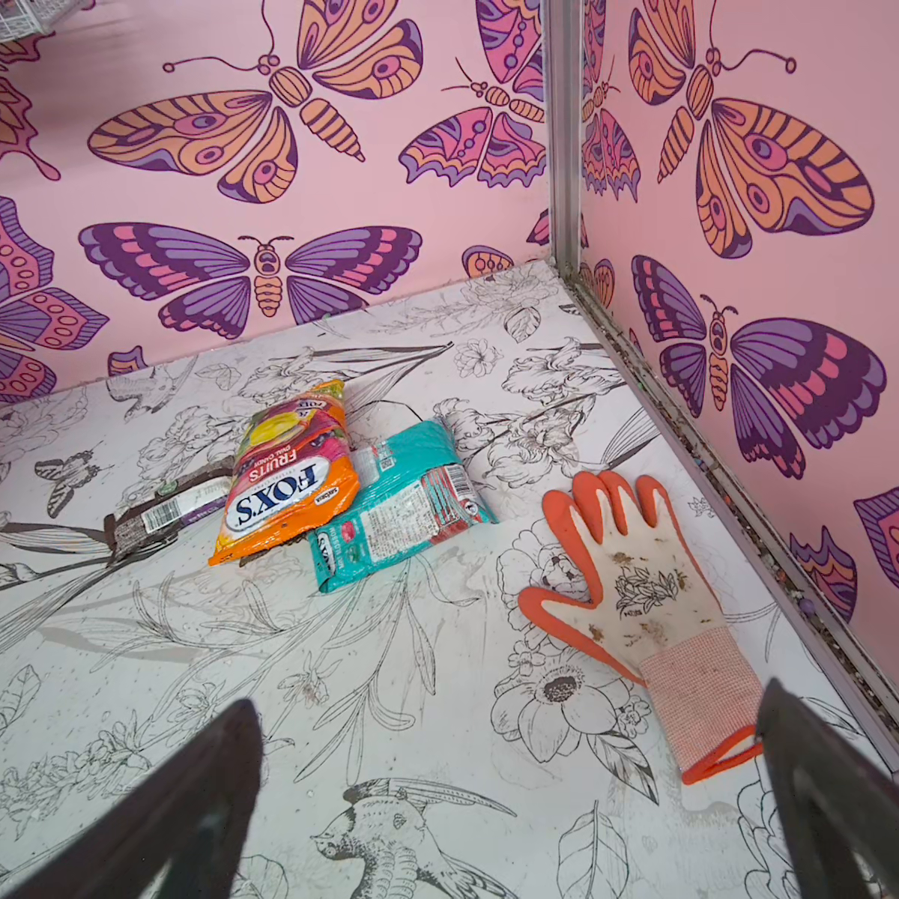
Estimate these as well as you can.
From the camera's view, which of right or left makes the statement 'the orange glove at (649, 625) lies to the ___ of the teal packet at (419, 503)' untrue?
Left
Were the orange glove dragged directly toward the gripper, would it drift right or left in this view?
Left
